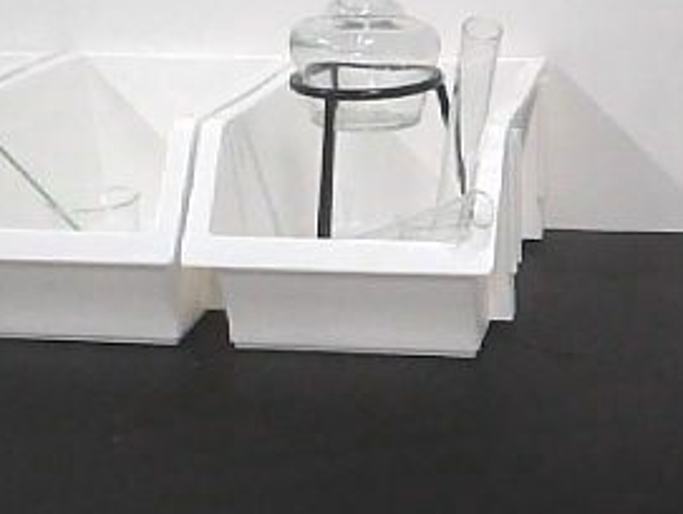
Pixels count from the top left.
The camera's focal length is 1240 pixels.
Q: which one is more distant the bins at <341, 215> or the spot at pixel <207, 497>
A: That's the bins at <341, 215>.
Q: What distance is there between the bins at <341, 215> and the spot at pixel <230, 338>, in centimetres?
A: It's about 8.5 centimetres.
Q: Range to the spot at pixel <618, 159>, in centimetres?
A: The spot at pixel <618, 159> sits about 77.2 centimetres away.
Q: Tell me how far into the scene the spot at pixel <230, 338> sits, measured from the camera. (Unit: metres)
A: About 0.649 metres from the camera.
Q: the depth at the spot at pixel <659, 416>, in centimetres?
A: About 54.1 centimetres.
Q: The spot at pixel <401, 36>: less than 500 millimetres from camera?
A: no
